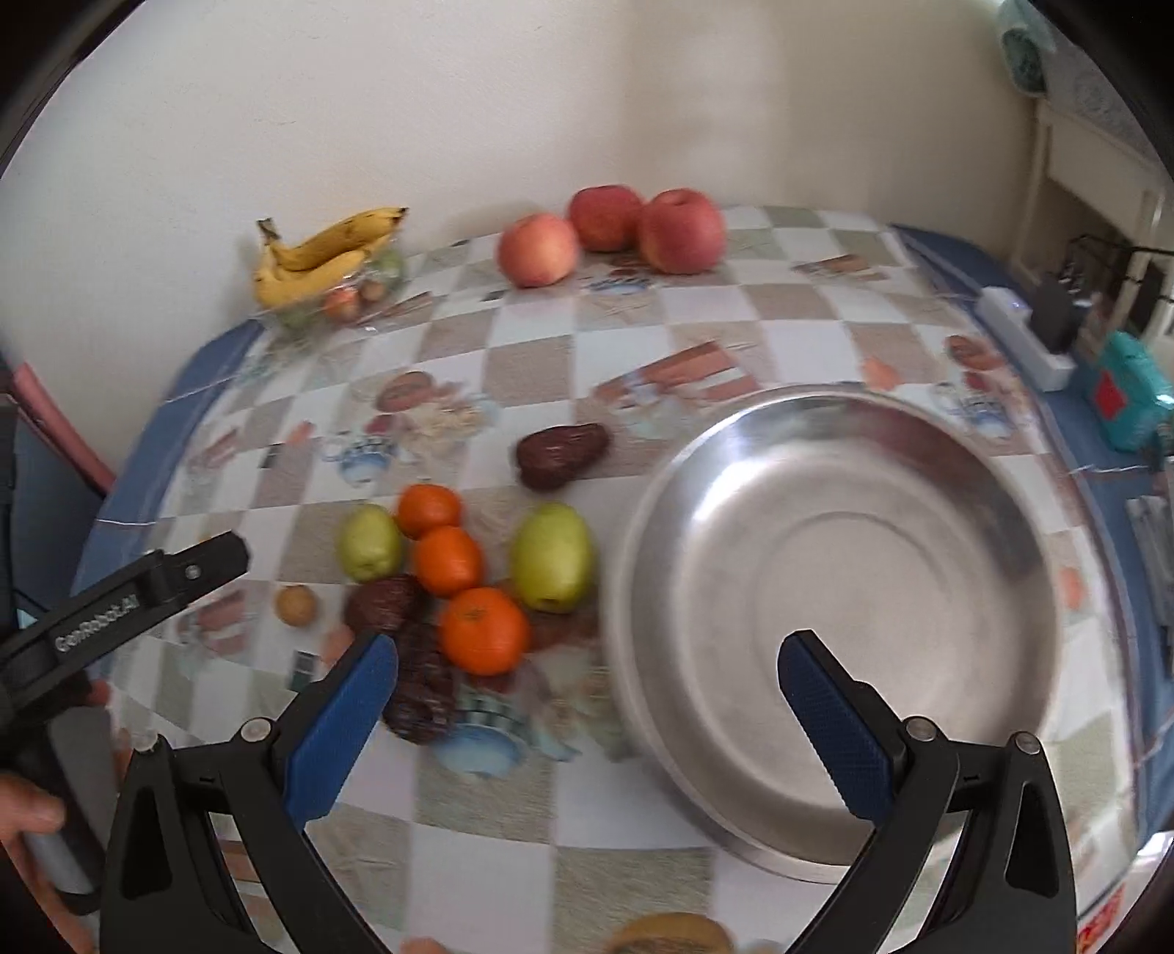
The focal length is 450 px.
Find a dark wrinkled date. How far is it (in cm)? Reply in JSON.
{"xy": [552, 455], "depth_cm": 23.8}
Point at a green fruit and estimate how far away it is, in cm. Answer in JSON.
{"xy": [552, 555], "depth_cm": 19.6}
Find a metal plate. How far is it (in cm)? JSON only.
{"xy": [829, 511], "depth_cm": 21.5}
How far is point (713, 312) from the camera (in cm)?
31.8
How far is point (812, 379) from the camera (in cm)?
26.2
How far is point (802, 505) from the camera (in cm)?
22.0
